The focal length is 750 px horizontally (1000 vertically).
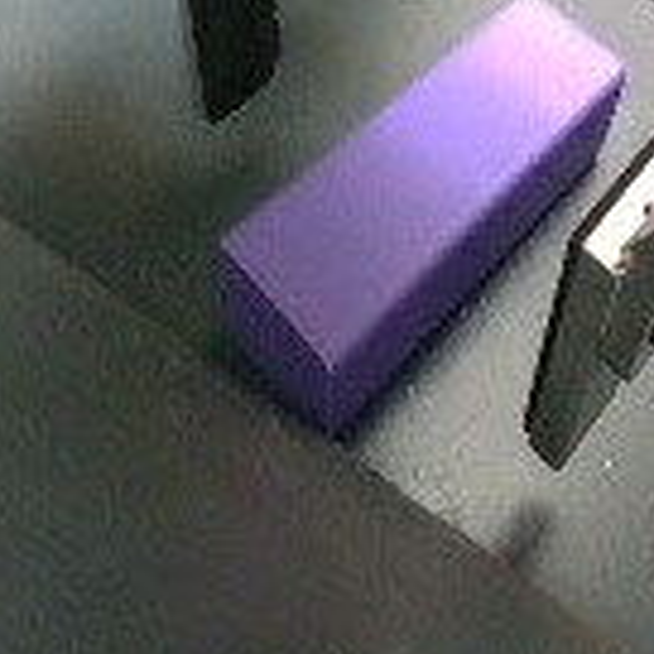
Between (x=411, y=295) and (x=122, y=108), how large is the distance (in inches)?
3.66

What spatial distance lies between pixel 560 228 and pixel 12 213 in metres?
0.13

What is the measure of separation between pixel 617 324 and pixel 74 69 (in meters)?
0.15

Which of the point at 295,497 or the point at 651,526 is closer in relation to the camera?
the point at 295,497

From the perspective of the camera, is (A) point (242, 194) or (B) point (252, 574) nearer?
(B) point (252, 574)

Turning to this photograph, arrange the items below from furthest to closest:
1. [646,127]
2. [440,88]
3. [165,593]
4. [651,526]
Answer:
1. [646,127]
2. [440,88]
3. [651,526]
4. [165,593]

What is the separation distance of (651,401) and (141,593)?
12.0 centimetres

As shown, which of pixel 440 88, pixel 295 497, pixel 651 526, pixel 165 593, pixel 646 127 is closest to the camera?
pixel 165 593

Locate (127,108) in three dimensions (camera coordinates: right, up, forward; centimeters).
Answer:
(-5.1, 4.2, 19.5)

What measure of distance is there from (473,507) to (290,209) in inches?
2.25

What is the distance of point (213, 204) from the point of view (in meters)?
0.18

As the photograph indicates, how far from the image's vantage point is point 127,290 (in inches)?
6.58

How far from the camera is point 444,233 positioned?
5.92 inches

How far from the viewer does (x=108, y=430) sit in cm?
10.3

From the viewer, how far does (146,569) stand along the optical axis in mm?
81

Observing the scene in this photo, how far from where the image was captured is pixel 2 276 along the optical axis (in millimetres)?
133

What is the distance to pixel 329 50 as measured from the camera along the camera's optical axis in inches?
8.28

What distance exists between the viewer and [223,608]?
0.266 feet

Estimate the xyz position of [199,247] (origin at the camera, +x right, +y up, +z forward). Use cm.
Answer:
(-2.9, 1.3, 17.4)

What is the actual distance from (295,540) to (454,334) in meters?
0.07

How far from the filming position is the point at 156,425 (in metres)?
0.11

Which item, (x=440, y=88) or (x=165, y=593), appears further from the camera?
(x=440, y=88)

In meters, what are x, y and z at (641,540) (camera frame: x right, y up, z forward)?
(0.061, -0.031, 0.142)
